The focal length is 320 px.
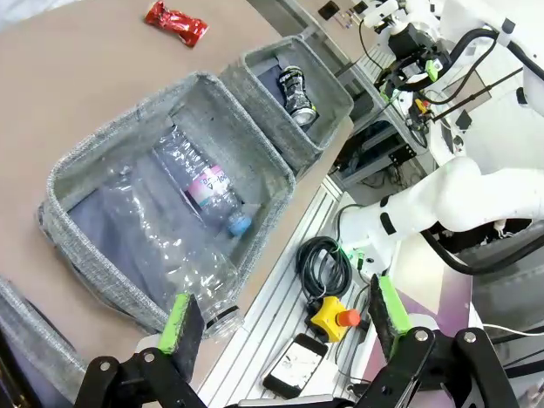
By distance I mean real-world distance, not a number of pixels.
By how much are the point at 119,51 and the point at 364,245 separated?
0.70 meters

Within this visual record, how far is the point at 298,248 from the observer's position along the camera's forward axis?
0.73 m

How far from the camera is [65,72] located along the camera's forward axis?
1.331ft

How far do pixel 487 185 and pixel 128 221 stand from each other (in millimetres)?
611

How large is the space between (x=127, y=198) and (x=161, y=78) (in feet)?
0.82

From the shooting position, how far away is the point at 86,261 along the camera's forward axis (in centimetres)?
27.6

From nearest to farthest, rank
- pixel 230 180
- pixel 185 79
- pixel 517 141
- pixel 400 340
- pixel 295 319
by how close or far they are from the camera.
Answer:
pixel 400 340, pixel 185 79, pixel 230 180, pixel 295 319, pixel 517 141

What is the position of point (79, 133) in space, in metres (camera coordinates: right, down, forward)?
(-0.278, -0.103, 0.392)

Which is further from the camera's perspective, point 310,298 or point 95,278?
point 310,298

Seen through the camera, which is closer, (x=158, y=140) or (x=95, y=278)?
(x=95, y=278)

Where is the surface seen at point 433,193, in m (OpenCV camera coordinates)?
(0.333, -0.023, 0.594)

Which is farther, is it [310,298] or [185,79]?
[310,298]

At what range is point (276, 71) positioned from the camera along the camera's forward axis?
27.26 inches

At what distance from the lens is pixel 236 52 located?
676 mm

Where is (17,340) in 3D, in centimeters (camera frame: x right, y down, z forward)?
(-28.7, 15.3, 24.8)

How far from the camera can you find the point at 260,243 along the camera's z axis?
40.1 cm

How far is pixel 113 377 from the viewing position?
8.4 cm

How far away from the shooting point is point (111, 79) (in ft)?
1.49

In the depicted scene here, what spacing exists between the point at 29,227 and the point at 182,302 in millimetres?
315

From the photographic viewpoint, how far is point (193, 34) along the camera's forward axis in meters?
0.57

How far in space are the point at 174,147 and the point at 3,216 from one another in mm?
270

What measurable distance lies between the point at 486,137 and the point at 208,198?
282.8 centimetres

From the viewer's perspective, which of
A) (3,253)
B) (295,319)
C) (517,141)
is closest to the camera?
(3,253)
